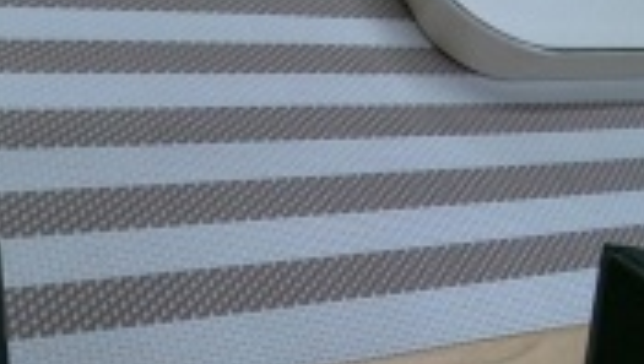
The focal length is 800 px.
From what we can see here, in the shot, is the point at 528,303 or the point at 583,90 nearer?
the point at 528,303

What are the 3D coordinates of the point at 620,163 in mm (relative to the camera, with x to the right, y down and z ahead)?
(87, -5, 247)

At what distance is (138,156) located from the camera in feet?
0.586

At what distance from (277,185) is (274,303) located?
0.032 m

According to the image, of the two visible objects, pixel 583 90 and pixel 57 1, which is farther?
pixel 583 90

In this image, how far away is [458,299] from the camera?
190 mm

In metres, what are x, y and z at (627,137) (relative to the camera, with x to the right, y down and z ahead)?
(0.092, -0.013, 0.257)

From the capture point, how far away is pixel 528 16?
0.912ft

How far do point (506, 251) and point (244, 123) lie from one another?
0.073 m

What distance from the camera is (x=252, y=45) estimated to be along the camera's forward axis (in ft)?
0.708

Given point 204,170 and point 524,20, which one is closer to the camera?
point 204,170

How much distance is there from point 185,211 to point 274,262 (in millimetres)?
23

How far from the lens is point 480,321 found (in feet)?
0.617

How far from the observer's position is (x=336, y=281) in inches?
7.04

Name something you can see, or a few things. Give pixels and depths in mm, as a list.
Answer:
- placemat (274,156): 195 mm

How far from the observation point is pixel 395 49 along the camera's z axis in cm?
23.9

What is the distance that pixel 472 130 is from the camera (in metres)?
0.230
